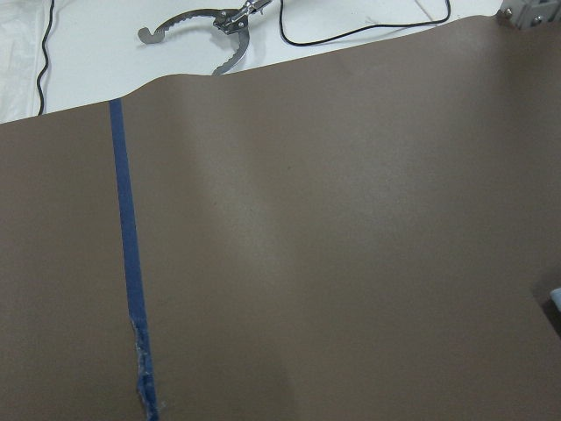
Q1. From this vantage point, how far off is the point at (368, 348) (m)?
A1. 0.236 m.

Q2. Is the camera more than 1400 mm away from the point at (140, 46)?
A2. No.

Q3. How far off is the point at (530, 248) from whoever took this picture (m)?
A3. 0.266 m.

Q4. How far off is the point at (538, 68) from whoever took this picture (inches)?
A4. 14.0 in.

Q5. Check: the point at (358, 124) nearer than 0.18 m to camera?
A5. No.

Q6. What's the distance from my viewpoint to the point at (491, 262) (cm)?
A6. 26.1 cm.

